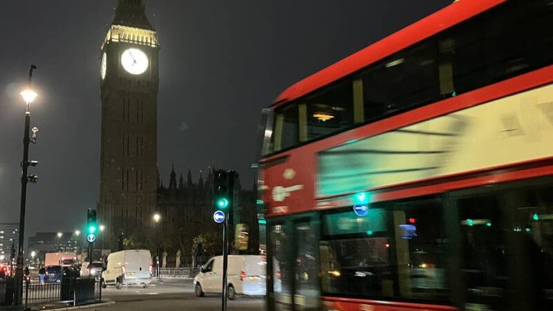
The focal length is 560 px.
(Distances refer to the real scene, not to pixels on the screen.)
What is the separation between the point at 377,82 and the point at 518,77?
1.89 meters

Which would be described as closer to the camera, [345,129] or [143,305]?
[345,129]

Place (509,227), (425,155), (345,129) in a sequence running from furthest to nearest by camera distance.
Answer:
(345,129)
(425,155)
(509,227)

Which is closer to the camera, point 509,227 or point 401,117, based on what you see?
point 509,227

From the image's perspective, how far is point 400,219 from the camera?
5754 mm

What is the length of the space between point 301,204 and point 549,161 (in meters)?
3.52

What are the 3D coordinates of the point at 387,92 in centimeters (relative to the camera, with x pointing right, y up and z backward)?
(124, 70, -622)

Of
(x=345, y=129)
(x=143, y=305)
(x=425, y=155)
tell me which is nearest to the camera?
(x=425, y=155)

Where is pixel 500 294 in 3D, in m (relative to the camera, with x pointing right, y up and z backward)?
(1.88, -1.16, -4.69)

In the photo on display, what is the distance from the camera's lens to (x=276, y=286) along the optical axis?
7965mm

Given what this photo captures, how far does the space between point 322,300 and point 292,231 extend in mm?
1059

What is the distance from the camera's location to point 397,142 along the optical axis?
5926 mm

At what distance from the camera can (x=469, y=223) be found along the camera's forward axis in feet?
16.5

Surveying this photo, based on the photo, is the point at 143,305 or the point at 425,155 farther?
the point at 143,305

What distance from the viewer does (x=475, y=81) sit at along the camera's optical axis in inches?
205

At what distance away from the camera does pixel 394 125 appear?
6023 millimetres

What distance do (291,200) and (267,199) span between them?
2.25 feet

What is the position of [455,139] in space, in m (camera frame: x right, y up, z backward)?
(1.69, 0.15, -5.26)

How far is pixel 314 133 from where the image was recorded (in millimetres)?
7391

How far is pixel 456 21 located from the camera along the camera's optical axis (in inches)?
219

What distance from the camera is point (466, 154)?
5129 millimetres

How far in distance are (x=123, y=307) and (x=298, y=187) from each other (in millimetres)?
11738

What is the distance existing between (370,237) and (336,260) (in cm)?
74
